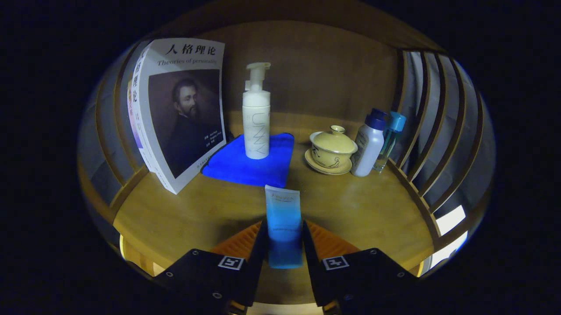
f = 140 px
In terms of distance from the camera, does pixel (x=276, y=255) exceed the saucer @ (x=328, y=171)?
No.
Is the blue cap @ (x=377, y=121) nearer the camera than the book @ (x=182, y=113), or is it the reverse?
The book.
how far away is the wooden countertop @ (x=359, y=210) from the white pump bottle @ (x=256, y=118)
Around 21.2 centimetres.
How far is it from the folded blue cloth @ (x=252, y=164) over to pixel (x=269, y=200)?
Around 9.2 centimetres.
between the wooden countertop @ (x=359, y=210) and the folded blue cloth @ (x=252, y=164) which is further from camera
The folded blue cloth.
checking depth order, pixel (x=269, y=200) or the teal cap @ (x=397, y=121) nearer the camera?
Pixel (x=269, y=200).
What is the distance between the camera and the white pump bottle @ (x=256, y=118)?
Around 19.6 centimetres.
